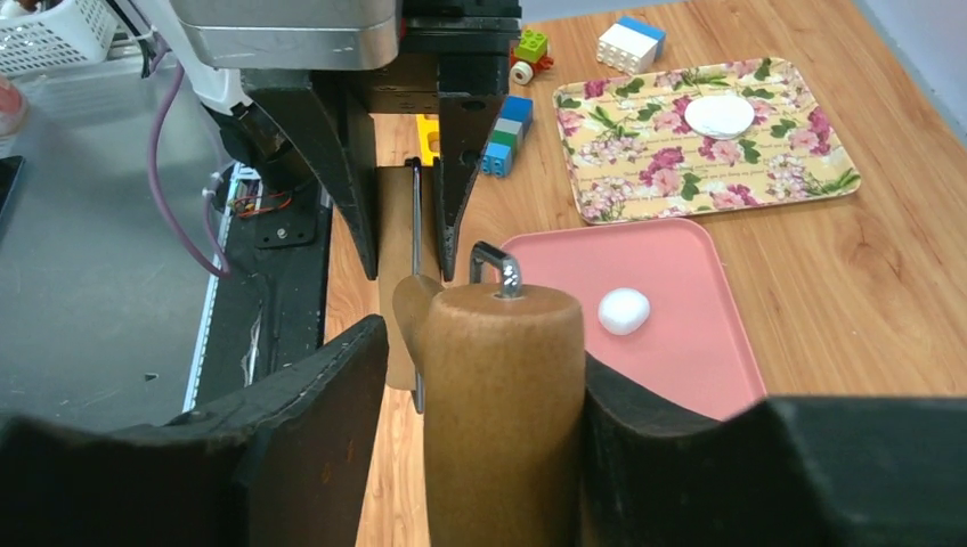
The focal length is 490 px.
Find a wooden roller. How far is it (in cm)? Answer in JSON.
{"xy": [492, 335], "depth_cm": 8.1}
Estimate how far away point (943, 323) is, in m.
0.440
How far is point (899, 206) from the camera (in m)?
0.501
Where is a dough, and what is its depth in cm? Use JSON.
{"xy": [623, 308], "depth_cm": 43.8}
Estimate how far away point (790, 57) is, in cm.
61.9
